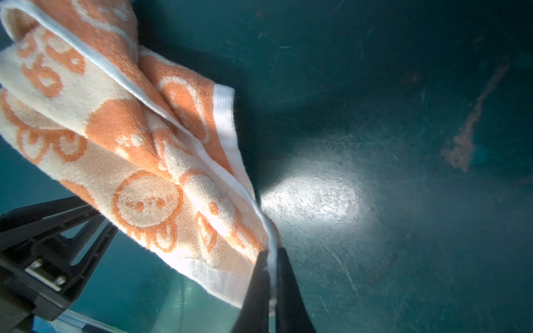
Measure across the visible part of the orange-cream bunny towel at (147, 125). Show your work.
Real span ≈ 10.3 cm
Opposite edges: (89, 202), (190, 70)
Span in the image = √((190 − 89)² + (202 − 70)²) = 166 px
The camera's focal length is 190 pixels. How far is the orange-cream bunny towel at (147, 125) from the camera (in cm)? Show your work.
Depth = focal length × real span ÷ span in the image = 190 × 10.3 ÷ 166 = 11.8 cm
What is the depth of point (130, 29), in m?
0.118
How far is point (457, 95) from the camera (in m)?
0.100
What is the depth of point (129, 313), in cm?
33.7
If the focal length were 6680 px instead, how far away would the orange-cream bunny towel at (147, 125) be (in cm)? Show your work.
Depth = focal length × real span ÷ span in the image = 6680 × 10.3 ÷ 166 = 414.5 cm
